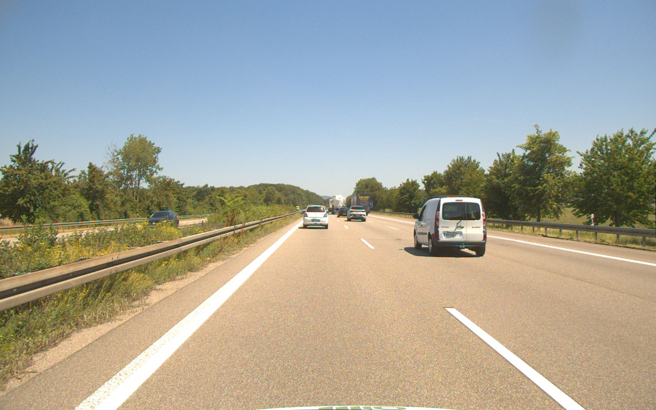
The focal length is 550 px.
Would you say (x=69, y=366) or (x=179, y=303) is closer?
(x=69, y=366)

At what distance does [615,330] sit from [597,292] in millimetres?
3591

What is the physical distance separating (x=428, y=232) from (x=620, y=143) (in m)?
22.1

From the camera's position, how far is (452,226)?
1614 cm

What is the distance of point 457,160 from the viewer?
2842 inches

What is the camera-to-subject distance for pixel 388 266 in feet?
46.9

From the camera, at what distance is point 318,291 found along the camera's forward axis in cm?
993

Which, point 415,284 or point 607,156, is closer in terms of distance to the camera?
point 415,284

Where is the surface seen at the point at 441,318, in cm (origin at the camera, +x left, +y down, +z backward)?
(-149, 154, -759)

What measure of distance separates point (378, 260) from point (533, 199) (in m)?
31.2

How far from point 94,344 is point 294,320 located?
2505 millimetres

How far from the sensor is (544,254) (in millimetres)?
18325

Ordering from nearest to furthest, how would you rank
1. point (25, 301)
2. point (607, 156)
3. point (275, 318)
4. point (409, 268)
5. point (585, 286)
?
point (25, 301) < point (275, 318) < point (585, 286) < point (409, 268) < point (607, 156)

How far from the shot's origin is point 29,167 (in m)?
51.5

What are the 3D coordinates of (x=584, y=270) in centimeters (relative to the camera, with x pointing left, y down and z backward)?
(-625, 164, -1375)

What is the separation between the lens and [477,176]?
6405cm

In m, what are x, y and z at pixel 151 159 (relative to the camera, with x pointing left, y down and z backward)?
(26.22, -5.77, -79.40)

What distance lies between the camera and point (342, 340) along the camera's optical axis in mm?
6318

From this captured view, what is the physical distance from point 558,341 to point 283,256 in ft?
37.0

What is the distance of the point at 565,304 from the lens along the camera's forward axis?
884cm

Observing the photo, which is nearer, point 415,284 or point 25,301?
point 25,301

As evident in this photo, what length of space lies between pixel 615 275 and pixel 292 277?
24.4ft

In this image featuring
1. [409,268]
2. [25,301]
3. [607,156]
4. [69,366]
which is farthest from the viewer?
[607,156]
